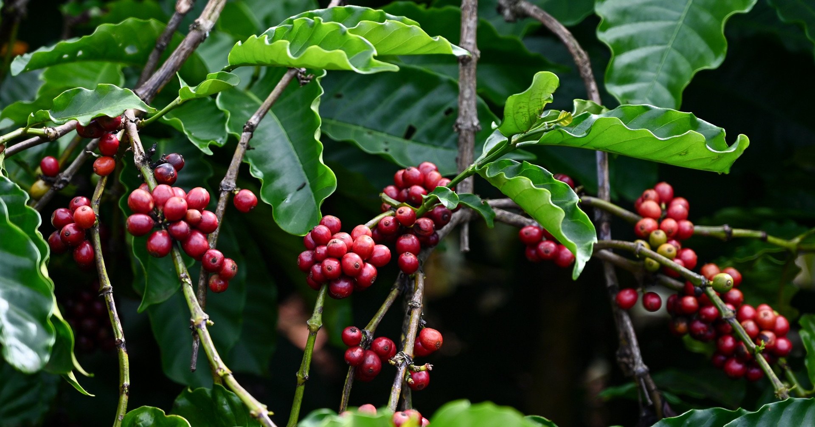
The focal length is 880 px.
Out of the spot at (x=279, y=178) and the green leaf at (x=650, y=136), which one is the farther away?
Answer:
Looks like the spot at (x=279, y=178).
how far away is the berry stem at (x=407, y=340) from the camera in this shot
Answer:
It's about 497 mm away.
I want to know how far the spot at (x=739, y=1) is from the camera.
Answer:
627 mm.
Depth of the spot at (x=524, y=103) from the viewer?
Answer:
Its depth is about 504 mm.
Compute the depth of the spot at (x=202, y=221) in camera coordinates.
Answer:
Approximately 499 mm.
